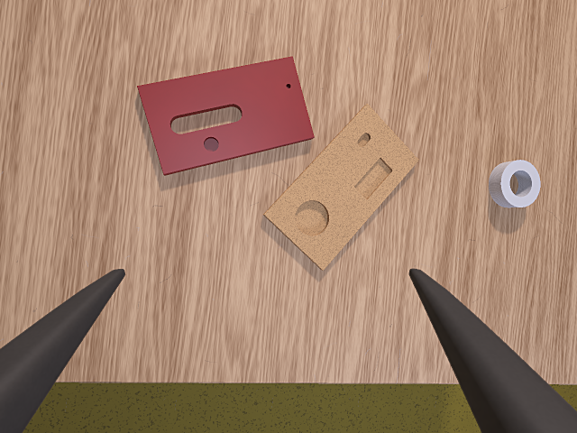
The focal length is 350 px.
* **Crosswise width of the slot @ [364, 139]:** 10 mm
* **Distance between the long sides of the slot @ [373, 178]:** 21 mm
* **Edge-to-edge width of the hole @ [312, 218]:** 38 mm
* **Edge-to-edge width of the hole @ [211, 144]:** 15 mm
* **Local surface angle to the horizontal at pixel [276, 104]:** 0 degrees
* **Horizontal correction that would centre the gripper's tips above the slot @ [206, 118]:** 119 mm
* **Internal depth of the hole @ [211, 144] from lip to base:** 7 mm
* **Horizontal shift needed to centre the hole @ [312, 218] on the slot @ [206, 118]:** 148 mm
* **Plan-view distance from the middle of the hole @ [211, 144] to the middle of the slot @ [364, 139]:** 165 mm
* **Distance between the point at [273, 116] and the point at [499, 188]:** 280 mm
